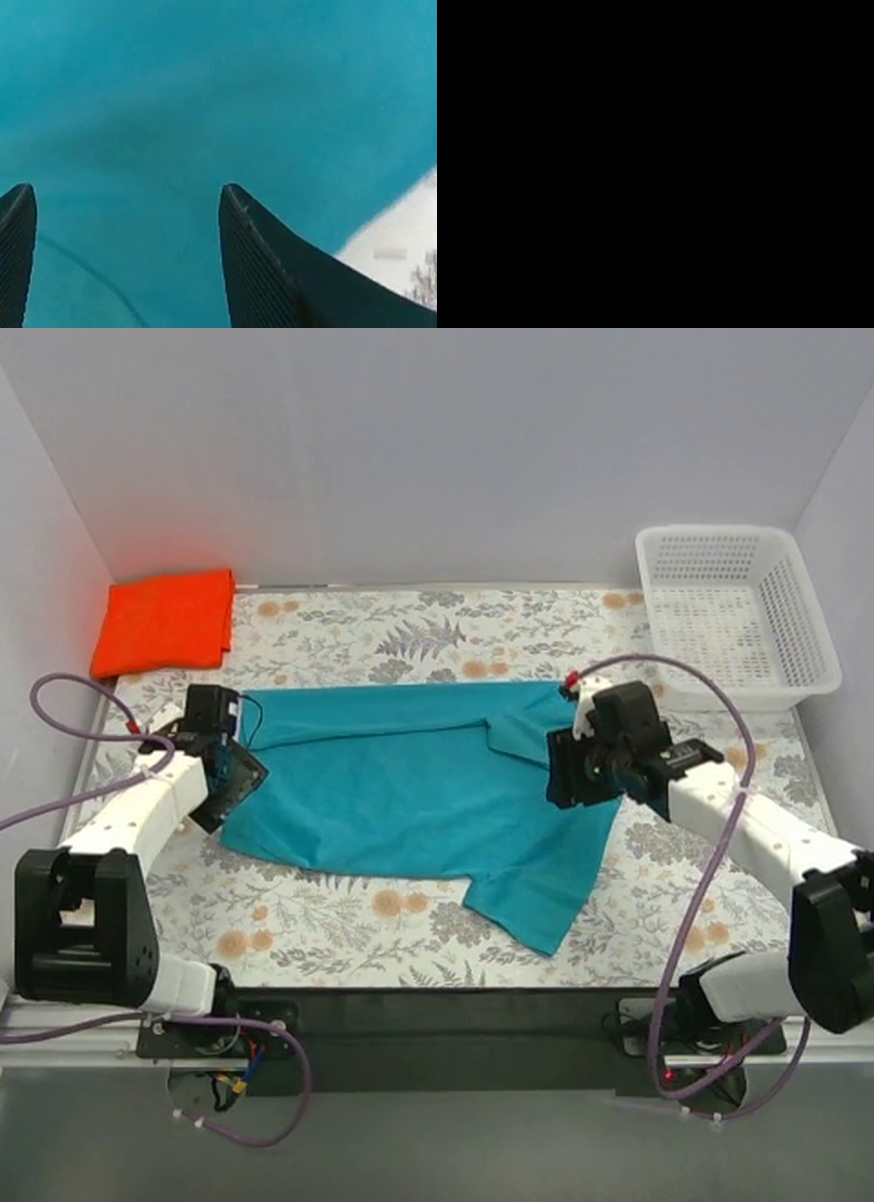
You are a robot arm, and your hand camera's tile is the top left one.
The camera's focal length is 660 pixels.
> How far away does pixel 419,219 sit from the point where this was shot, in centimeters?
20.7
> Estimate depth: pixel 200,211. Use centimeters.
21.0
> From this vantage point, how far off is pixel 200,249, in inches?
8.5
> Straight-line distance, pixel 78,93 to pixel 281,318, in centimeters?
12.9
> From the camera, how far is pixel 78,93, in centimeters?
20.0
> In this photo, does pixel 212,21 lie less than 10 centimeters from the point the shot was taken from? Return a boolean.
false
